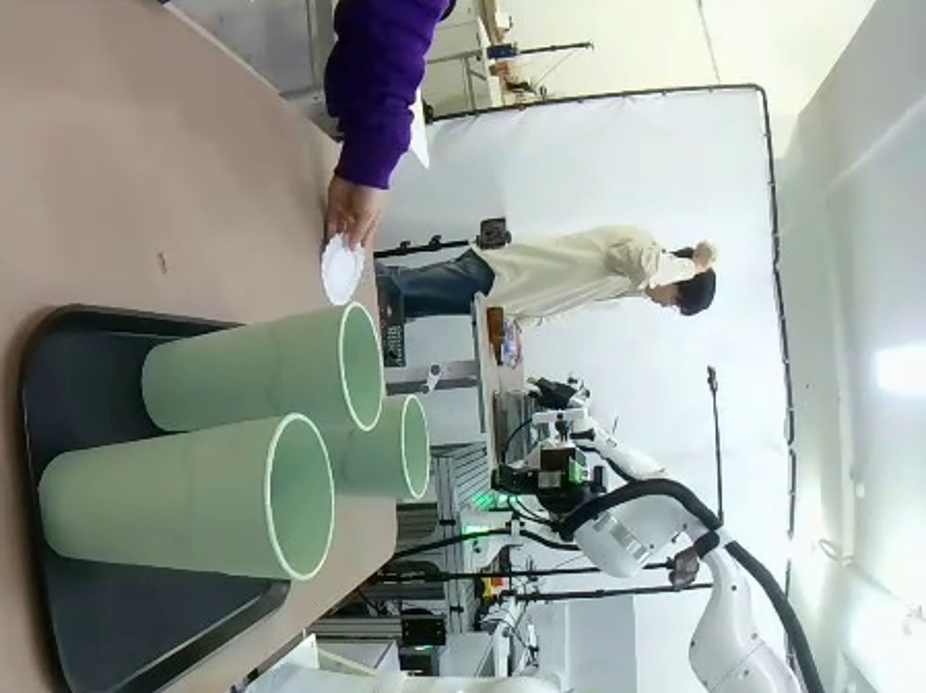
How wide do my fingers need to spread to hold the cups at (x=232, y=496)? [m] Around 0.071m, I'd say.
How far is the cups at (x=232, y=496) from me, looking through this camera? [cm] I'd say 35.3cm.
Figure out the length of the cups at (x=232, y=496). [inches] Around 6.7in, longest side.
